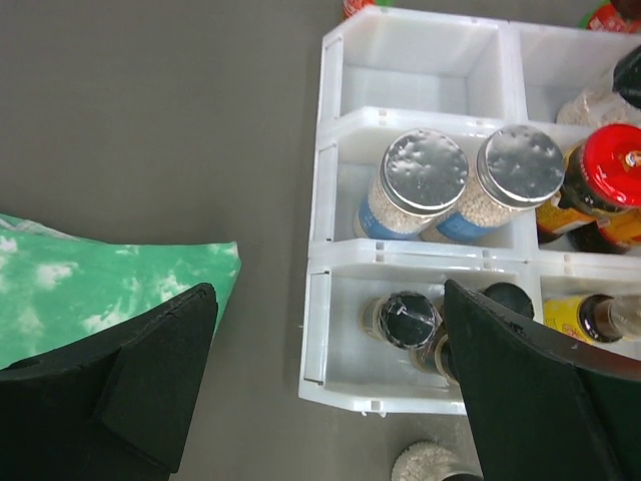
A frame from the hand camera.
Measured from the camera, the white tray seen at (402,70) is 44.5 centimeters away.
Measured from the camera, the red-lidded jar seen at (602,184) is 27.9 centimeters away.
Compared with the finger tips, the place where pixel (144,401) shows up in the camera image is lower.
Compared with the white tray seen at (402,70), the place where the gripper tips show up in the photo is lower.
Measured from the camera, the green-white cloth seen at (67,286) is 33.1 centimeters away.
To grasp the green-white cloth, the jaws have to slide left.
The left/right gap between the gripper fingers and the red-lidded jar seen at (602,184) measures 19.7 centimeters to the right.
